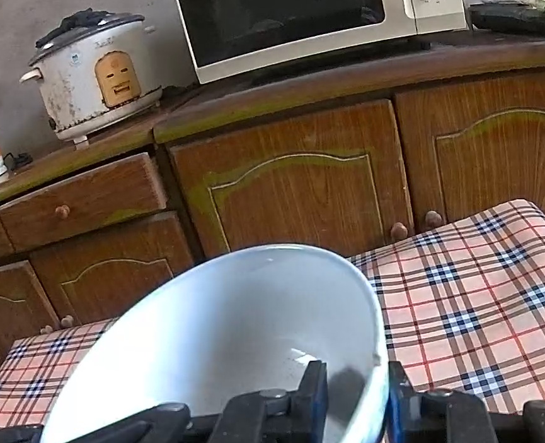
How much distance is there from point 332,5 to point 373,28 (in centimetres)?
7.4

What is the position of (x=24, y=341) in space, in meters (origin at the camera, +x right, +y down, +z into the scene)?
(-0.458, 0.202, 0.751)

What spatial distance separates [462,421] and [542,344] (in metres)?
0.415

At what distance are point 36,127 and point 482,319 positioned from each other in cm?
131.4

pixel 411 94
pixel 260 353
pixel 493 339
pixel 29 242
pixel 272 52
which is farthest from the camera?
pixel 29 242

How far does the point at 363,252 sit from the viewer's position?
780 mm

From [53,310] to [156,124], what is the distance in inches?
19.22

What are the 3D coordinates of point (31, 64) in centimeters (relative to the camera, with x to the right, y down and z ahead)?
(-53.4, -34.4, 88.9)

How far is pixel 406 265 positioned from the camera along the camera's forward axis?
2.030 feet

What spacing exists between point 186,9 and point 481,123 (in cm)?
51.5

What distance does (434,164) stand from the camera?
70.5cm

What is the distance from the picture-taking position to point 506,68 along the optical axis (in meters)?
0.621

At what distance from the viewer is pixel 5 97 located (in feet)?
4.124

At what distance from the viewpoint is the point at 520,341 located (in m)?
0.422

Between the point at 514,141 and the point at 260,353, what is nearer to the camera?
the point at 260,353

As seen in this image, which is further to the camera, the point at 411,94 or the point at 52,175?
the point at 52,175

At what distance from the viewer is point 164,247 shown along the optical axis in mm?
842

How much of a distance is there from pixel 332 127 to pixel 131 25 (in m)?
0.524

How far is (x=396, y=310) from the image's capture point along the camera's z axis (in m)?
0.540

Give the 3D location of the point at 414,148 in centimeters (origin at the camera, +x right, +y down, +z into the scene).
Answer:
(21.6, -11.5, 70.0)

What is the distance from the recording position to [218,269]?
17.5 centimetres

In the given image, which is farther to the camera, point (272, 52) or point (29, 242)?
point (29, 242)

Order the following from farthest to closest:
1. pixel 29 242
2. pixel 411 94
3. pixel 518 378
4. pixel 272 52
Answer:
pixel 29 242 > pixel 272 52 > pixel 411 94 > pixel 518 378
